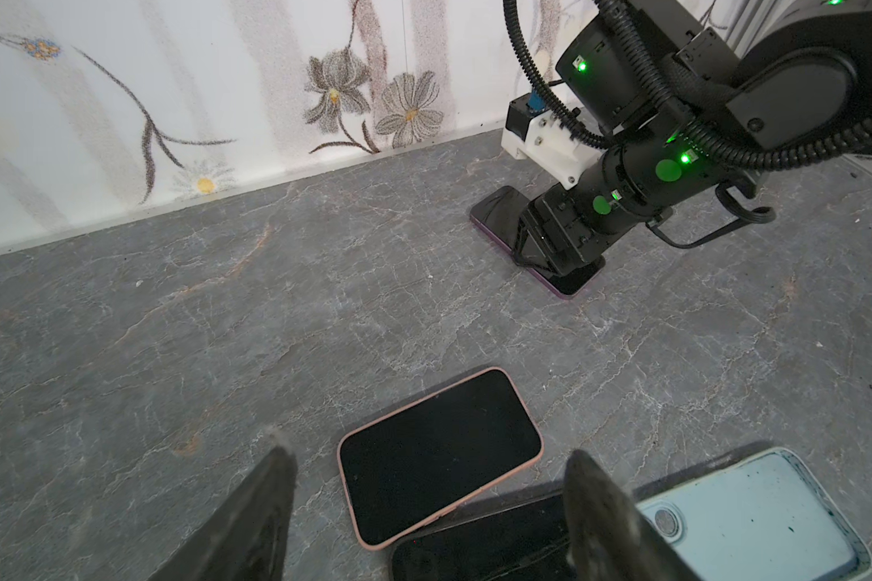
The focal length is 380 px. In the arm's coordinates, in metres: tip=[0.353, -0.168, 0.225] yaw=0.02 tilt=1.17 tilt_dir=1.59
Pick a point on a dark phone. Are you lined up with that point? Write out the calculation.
Dark phone: pixel (451, 444)
Going straight down, the gripper lands at: (423, 548)
Offset right in the picture ≈ 0.021 m
Offset up in the picture ≈ 0.061 m
Picture right, in the arm's axes = (cos(yaw), sin(yaw)) = (cos(0.02), sin(0.02)) = (1.000, 0.020)
Picture up, in the arm's axes = (-sin(yaw), cos(yaw)) = (-0.020, 1.000)
Move = offset right × picture right + offset up × picture up = 0.021 × (1.000, 0.020) + 0.061 × (-0.020, 1.000) = (0.020, 0.061) m
Target = tip + move = (0.353, -0.168) + (0.020, 0.061) = (0.373, -0.107) m
Length of the move = √(0.020² + 0.061²) = 0.064 m
Lined up (within 0.02 m)? 0.064 ≥ 0.02, so no
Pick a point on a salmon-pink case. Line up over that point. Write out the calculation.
Salmon-pink case: pixel (364, 427)
Going straight down, the gripper lands at: (423, 548)
Offset right in the picture ≈ -0.047 m
Offset up in the picture ≈ 0.072 m
Picture right, in the arm's axes = (cos(yaw), sin(yaw)) = (cos(0.02), sin(0.02)) = (1.000, 0.020)
Picture up, in the arm's axes = (-sin(yaw), cos(yaw)) = (-0.020, 1.000)
Move = offset right × picture right + offset up × picture up = -0.047 × (1.000, 0.020) + 0.072 × (-0.020, 1.000) = (-0.048, 0.071) m
Target = tip + move = (0.353, -0.168) + (-0.048, 0.071) = (0.305, -0.097) m
Length of the move = √((-0.048)² + 0.071²) = 0.086 m
Lined up to begin with (within 0.02 m)? 0.086 ≥ 0.02, so no
